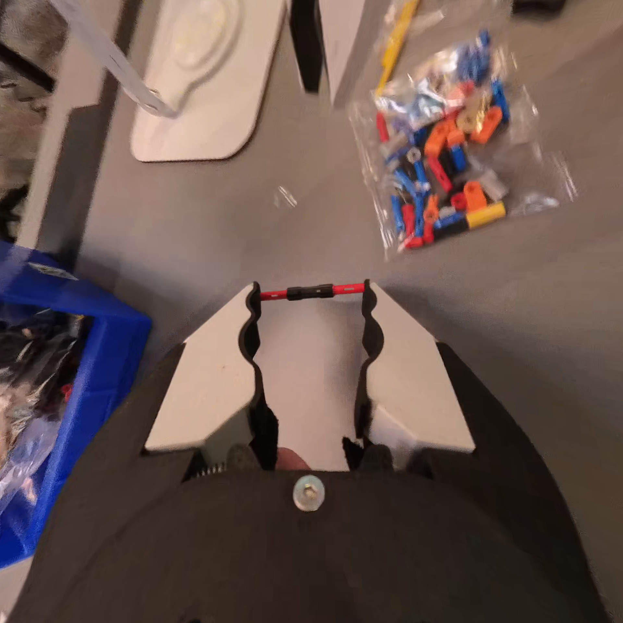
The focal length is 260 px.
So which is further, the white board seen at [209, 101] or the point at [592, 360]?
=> Farther: the white board seen at [209, 101]
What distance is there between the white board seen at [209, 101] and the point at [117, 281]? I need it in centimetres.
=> About 19.9 centimetres, straight-line.
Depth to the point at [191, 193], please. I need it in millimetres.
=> It's about 242 millimetres away.
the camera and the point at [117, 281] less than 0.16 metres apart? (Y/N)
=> N.
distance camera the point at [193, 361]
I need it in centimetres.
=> Roughly 8.3 centimetres.
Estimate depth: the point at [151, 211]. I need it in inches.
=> Estimated at 10.4 inches.
